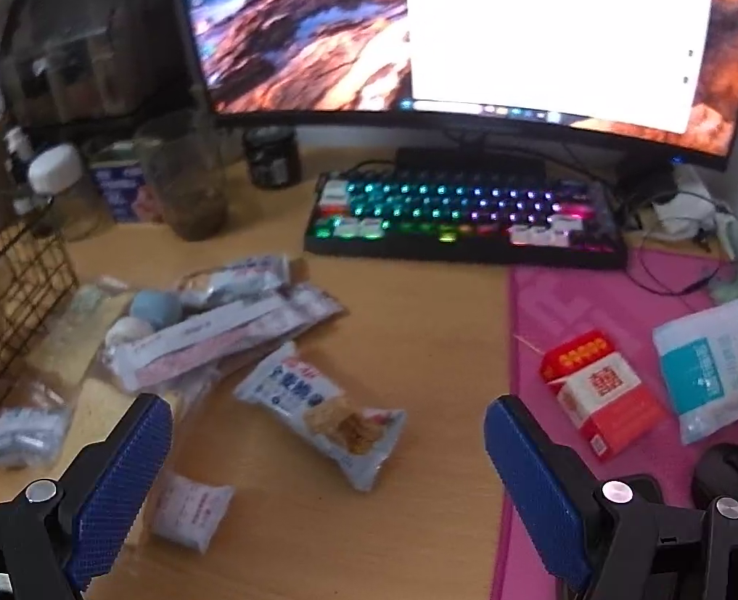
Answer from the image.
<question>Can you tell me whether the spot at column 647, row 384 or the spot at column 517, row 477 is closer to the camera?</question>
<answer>The spot at column 517, row 477.</answer>
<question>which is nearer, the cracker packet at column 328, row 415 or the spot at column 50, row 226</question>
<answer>The cracker packet at column 328, row 415.</answer>
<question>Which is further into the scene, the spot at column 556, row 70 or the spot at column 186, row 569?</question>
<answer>The spot at column 556, row 70.</answer>
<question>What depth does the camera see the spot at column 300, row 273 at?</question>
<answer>41.0 cm.</answer>
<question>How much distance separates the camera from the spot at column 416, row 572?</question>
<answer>22.8 cm.</answer>
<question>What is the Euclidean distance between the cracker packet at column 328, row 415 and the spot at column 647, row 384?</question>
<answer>24.7 cm.</answer>
